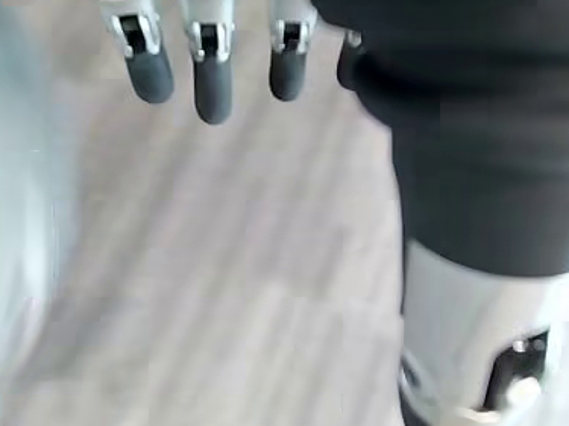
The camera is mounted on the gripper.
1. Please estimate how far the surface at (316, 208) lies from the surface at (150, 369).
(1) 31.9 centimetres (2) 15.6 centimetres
(1)
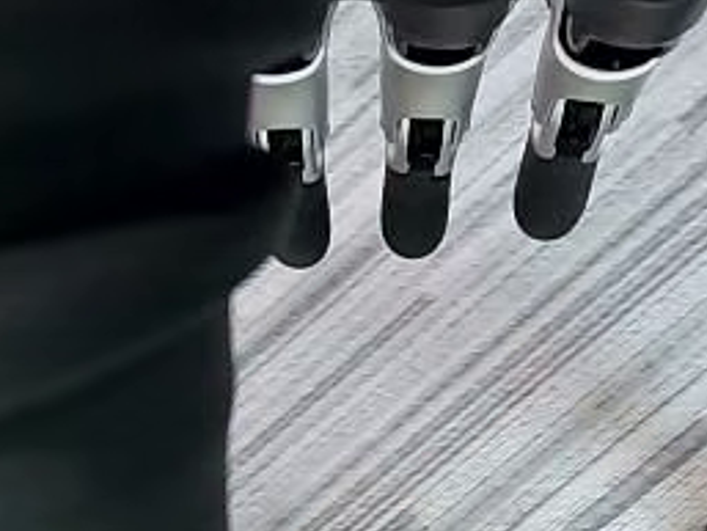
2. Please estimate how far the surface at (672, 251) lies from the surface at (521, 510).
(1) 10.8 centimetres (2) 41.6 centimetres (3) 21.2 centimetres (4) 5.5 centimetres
(3)
